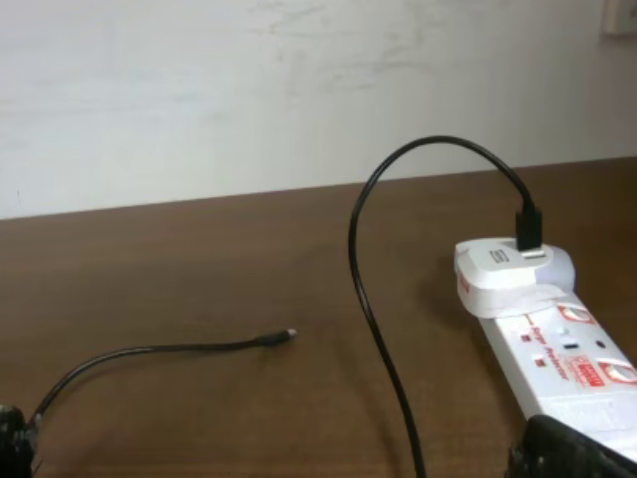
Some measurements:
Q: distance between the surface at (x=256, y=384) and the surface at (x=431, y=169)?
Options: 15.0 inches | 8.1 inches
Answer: 15.0 inches
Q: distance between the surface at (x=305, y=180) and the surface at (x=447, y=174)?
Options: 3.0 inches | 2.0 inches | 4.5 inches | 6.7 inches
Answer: 6.7 inches
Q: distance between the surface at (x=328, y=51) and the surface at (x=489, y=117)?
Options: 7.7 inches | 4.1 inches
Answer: 7.7 inches
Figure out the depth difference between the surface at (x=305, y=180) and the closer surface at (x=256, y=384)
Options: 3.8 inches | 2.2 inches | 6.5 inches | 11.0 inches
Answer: 11.0 inches
